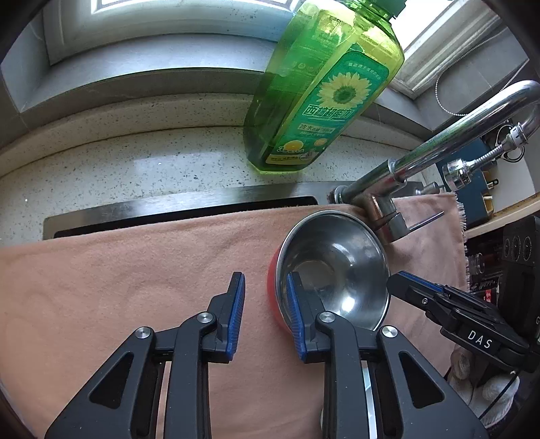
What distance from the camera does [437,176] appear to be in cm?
38.0

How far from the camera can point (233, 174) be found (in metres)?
0.239

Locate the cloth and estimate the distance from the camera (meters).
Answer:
(135, 287), 0.142 meters

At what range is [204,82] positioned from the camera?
0.186 m

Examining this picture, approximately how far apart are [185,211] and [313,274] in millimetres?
140

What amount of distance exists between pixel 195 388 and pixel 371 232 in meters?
0.172

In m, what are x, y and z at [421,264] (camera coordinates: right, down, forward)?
(0.254, 0.066, 0.266)

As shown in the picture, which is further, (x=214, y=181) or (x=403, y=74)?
(x=403, y=74)

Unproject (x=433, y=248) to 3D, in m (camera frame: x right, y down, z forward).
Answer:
(0.310, 0.045, 0.291)

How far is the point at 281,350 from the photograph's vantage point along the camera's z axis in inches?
6.41

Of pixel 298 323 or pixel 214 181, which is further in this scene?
pixel 214 181

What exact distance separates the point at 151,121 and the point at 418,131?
0.536 meters

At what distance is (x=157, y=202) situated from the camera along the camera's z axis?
19.6 centimetres

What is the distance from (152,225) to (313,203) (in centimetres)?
19.0

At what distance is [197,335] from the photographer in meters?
0.065

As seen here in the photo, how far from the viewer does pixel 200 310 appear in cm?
15.4

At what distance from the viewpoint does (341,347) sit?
6.0cm

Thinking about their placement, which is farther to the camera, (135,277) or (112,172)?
(112,172)

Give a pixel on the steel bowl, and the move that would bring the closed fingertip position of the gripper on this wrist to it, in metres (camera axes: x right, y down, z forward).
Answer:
[338,263], offset (0.067, 0.002, 0.053)
